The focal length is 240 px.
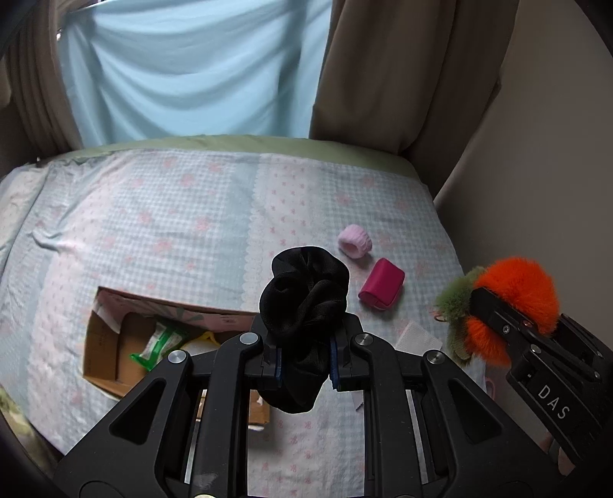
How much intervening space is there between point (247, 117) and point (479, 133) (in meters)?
0.850

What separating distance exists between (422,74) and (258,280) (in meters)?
0.688

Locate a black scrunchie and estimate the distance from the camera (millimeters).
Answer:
[304, 299], 96 millimeters

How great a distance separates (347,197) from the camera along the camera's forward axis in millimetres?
651

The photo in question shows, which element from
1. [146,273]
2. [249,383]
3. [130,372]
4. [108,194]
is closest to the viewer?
[249,383]

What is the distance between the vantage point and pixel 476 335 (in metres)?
0.131

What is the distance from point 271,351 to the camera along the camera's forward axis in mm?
82

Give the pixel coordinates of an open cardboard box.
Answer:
(103, 337)

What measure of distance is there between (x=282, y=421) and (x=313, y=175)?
2.059 ft

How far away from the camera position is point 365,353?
3.02 inches

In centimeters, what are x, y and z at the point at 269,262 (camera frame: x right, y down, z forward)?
(-8.3, 5.6, 51.1)

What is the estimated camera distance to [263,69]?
0.680m

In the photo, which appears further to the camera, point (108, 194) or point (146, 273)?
point (108, 194)

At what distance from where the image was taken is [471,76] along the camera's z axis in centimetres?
44.5

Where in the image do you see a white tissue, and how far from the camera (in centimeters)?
(415, 337), 43.9 centimeters

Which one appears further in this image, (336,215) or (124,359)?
(336,215)

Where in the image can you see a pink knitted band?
[355,239]

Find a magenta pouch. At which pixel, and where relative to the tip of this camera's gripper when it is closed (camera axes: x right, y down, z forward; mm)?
(382, 289), offset (154, 71, 328)

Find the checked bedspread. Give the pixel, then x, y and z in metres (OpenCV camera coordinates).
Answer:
(172, 229), at (-0.335, -0.019, 0.523)

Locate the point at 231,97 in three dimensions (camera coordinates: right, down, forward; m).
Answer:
(-0.284, -0.530, 0.749)

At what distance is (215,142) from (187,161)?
0.416 feet

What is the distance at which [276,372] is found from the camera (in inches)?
2.88

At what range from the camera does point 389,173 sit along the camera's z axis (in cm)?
74.4
